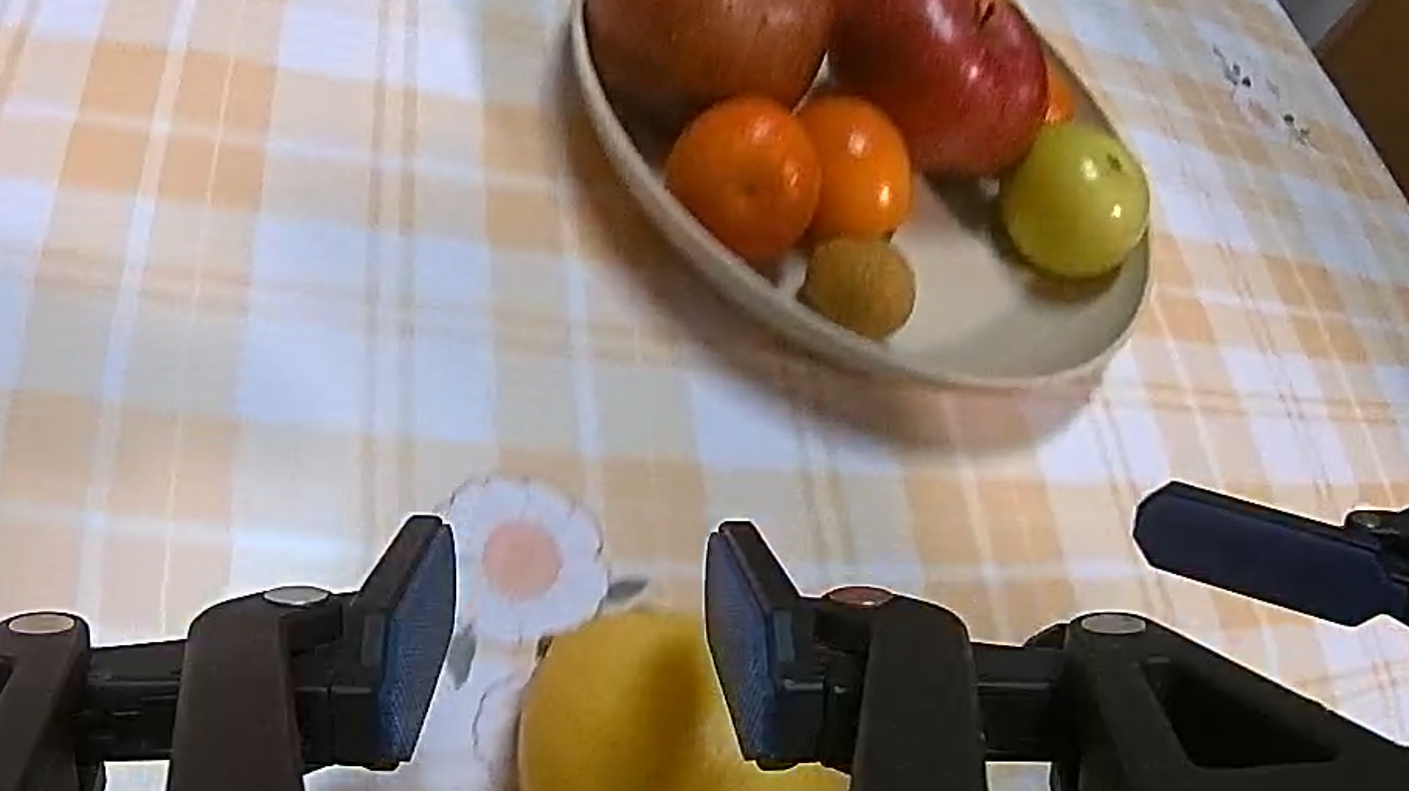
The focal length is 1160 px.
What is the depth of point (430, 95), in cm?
30.7
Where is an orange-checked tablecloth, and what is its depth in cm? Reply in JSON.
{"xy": [58, 154], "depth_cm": 25.6}
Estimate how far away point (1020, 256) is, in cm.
34.4
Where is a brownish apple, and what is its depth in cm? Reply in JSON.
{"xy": [709, 6], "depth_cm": 28.4}
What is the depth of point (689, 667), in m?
0.176
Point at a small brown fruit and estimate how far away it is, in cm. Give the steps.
Pixel: (860, 286)
Edges: (810, 256), (912, 308)
Size in pixels = sqrt((912 - 810)^2 + (308 - 256)^2) = 114 px
Physical size ≈ 2.9 cm
Depth = focal length * physical size / size in pixels = 1160 * 2.9 / 114 = 29.5 cm
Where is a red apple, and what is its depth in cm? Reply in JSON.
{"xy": [942, 61], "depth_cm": 30.2}
